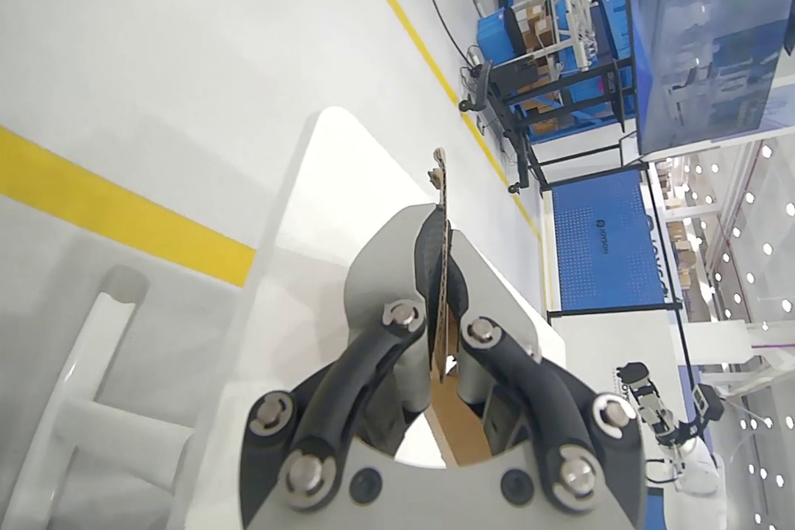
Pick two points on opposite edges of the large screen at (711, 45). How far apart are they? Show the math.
Physical size ≈ 80.8 cm
Edges: (634, 51), (784, 40)
Apparent size = √((784 − 634)² + (51 − 40)²) = 150 px
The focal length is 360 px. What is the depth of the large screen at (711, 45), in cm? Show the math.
Depth = focal length × physical size ÷ apparent size = 360 × 80.8 ÷ 150 = 193.9 cm
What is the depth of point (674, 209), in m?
4.116
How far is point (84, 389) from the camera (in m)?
0.520
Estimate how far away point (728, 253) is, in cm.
468.4
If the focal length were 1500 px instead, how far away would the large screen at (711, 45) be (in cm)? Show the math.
Depth = focal length × physical size ÷ apparent size = 1500 × 80.8 ÷ 150 = 808.0 cm
